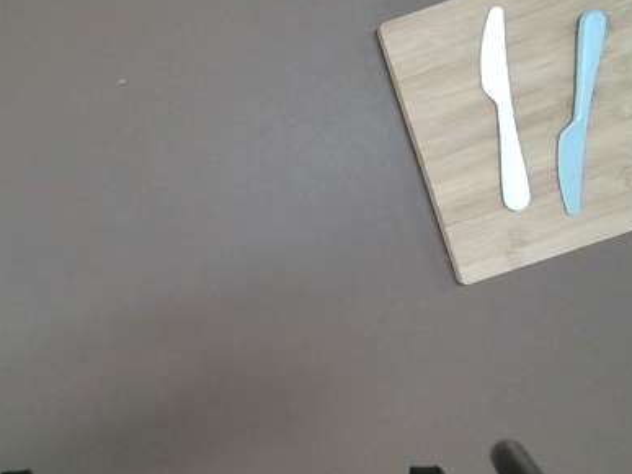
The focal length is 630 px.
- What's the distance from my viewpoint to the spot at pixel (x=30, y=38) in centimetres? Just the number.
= 54.6
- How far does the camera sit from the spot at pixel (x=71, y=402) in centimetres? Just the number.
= 56.4
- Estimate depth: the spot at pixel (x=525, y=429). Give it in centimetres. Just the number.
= 58.7
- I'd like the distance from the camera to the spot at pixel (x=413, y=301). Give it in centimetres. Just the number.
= 57.5
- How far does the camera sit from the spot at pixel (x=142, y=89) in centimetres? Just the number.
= 55.4
